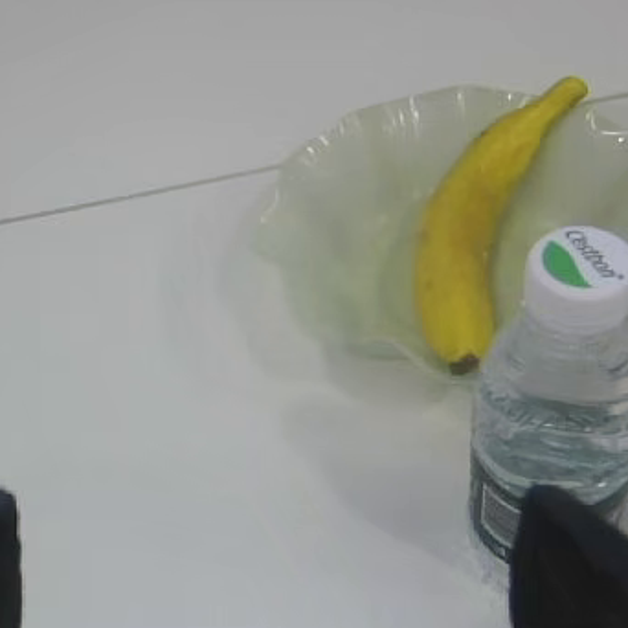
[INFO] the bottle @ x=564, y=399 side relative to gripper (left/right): Right.
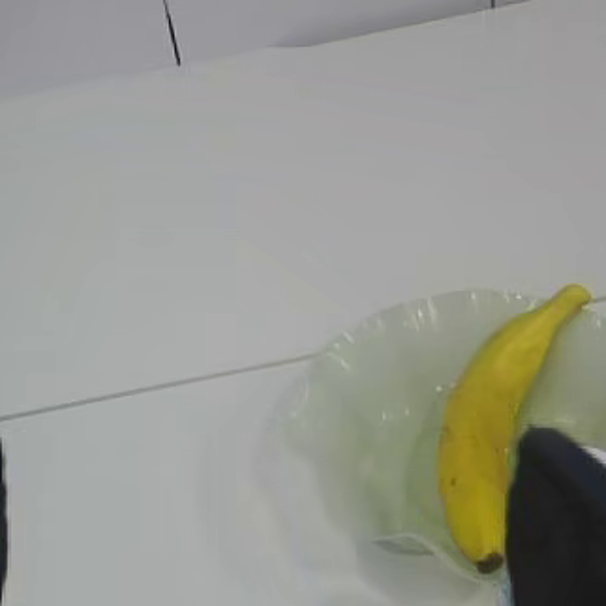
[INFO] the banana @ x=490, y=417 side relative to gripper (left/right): Right.
